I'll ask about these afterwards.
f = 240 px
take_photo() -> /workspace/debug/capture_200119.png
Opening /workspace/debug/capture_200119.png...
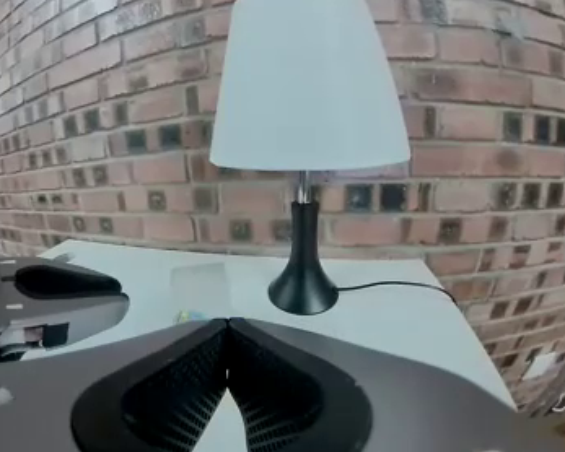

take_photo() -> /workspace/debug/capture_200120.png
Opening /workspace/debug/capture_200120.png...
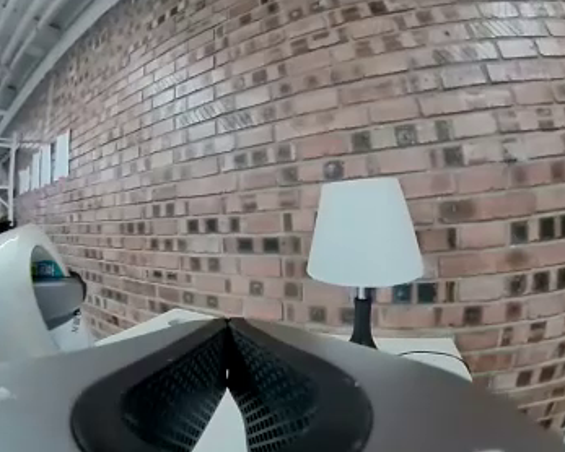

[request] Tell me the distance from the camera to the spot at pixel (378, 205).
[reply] ~38.8cm
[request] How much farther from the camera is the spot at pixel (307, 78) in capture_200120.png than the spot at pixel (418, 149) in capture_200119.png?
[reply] 22.7cm
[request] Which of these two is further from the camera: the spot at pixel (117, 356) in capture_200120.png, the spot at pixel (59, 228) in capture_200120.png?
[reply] the spot at pixel (59, 228) in capture_200120.png
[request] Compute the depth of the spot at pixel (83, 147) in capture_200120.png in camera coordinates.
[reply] ~95.7cm
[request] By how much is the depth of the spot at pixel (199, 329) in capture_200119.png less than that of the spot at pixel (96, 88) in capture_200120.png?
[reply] 81.7cm
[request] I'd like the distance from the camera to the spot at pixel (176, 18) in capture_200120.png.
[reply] ~72.0cm
